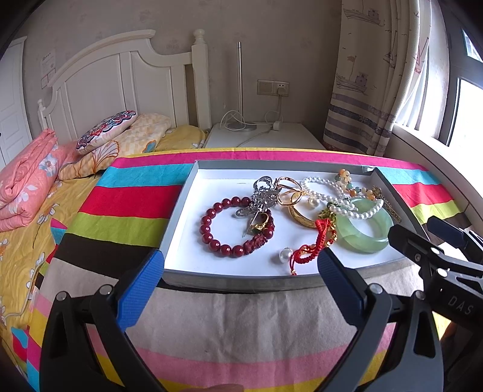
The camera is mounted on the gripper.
<question>Camera-to-spot at pixel (292, 279) range? A rough figure will do. Tell me briefly.</question>
<answer>Close to 13 cm.</answer>
<question>camera to the spot at pixel (222, 325) distance pls
A rough figure will do. Tell me briefly.</question>
<answer>Around 12 cm.</answer>
<question>Range to the white nightstand at (265, 135)? A rough figure will do. Tell me briefly.</question>
<answer>I'd say 79 cm.</answer>
